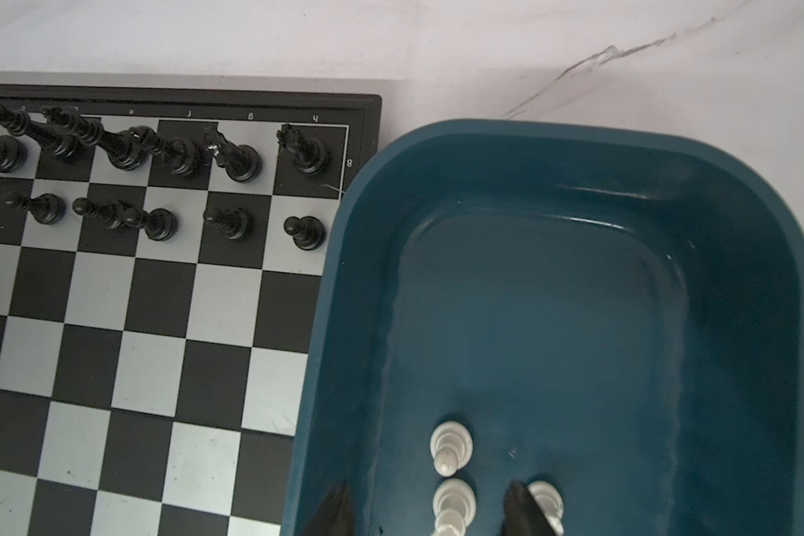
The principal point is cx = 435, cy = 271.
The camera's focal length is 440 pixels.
Prompt: How far is the tiny black pawn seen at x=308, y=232 from the closed-fingertip point along each camera axis (x right, y down, z forward)? Report x, y, z in mm, measured from the fingertips.
Response: (-52, -62, 107)

